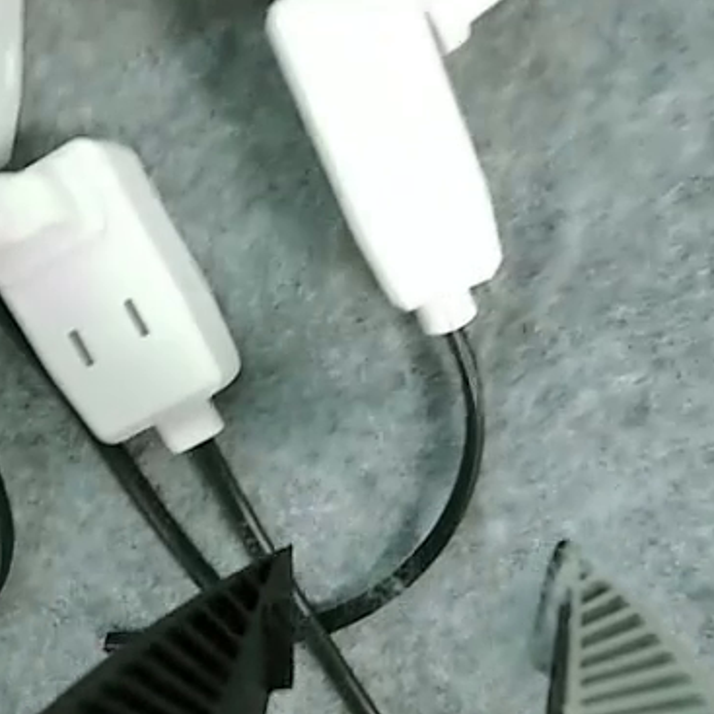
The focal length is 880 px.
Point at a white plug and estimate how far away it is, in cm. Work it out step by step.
Location: (74, 238)
Edges: (32, 343), (160, 202)
Apparent size = sqrt((160 - 32)^2 + (343 - 202)^2) = 190 px
Real size: about 3.4 cm
Depth = focal length * real size / apparent size = 880 * 3.4 / 190 = 15.7 cm
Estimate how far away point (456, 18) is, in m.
0.125
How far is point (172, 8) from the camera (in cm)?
15.6
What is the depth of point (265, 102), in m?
0.158
